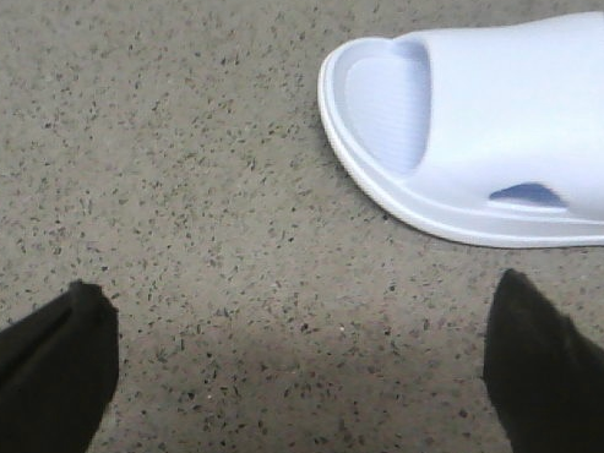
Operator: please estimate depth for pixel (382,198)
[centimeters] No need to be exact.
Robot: About 26 cm.
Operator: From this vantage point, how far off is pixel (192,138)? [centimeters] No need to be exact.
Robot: That's 28 cm.
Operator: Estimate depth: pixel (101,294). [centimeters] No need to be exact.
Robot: Somewhere near 10 cm.
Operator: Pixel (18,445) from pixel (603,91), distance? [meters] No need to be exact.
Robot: Roughly 0.23 m.
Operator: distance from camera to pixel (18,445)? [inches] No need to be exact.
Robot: Roughly 3 in.
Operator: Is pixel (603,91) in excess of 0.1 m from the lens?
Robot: Yep.
